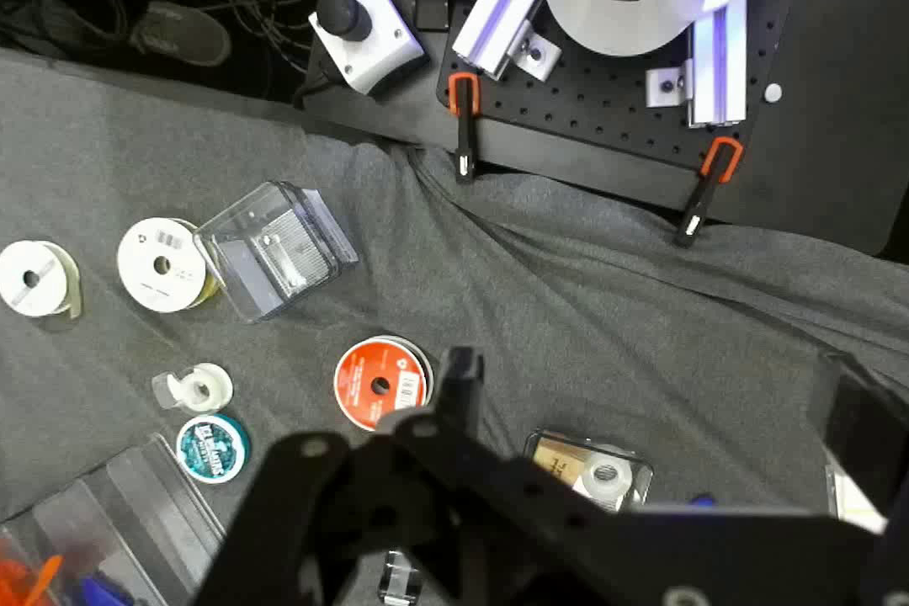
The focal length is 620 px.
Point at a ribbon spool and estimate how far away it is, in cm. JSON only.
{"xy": [168, 280], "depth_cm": 65.6}
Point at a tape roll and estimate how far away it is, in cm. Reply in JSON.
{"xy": [37, 266], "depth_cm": 67.9}
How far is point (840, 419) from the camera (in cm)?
14.7
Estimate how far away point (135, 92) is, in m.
0.65
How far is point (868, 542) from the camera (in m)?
0.09
